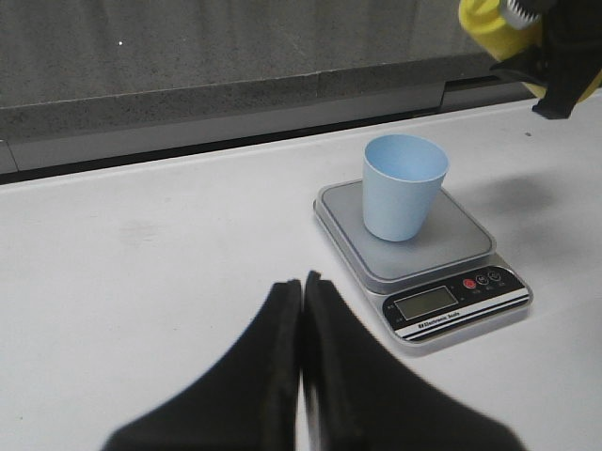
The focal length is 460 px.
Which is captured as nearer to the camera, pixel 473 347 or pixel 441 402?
pixel 441 402

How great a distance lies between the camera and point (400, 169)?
453 mm

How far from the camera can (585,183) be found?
1.949ft

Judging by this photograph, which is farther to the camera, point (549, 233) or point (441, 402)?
point (549, 233)

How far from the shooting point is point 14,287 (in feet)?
1.413

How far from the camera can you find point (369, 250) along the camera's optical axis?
43.7 cm

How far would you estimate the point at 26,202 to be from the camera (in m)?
0.522

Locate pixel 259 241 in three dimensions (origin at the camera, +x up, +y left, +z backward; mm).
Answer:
(-39, 45, -490)

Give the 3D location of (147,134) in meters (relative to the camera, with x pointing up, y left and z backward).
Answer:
(0.087, 0.193, -0.578)

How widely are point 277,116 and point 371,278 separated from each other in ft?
0.984

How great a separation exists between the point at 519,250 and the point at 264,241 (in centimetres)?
27.2

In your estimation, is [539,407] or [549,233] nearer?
[539,407]

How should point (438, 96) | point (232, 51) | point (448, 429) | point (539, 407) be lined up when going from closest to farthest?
point (448, 429)
point (539, 407)
point (232, 51)
point (438, 96)

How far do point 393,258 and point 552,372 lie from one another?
0.516ft

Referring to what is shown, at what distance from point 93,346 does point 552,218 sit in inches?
19.62

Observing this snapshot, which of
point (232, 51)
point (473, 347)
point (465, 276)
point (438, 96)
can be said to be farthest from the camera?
point (438, 96)

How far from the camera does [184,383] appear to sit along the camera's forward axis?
36.5cm

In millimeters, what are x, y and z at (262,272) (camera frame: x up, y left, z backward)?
(-67, 38, -457)

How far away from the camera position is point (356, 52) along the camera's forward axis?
0.652m

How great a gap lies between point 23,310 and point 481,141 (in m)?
0.594

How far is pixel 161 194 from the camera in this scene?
0.543 metres

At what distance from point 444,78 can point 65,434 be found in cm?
61.9

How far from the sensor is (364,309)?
1.393ft
